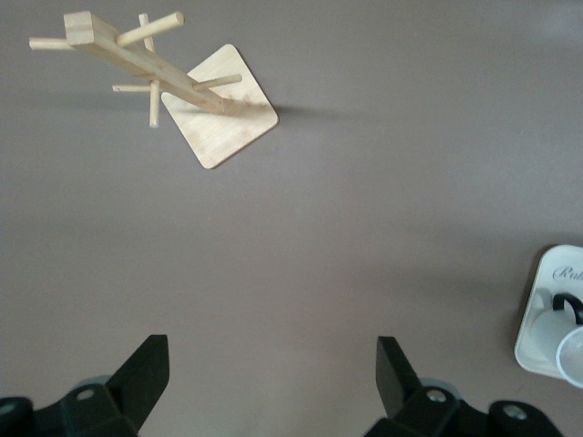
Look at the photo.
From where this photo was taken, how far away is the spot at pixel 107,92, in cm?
roughly 65.2 cm
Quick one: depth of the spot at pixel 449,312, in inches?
roughly 24.0 in
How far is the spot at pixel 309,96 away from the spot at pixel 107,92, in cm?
roughly 37.9 cm
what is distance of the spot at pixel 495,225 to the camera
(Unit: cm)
roughly 58.3 cm
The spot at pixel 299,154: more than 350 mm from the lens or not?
yes
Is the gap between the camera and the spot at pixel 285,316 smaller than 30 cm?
no
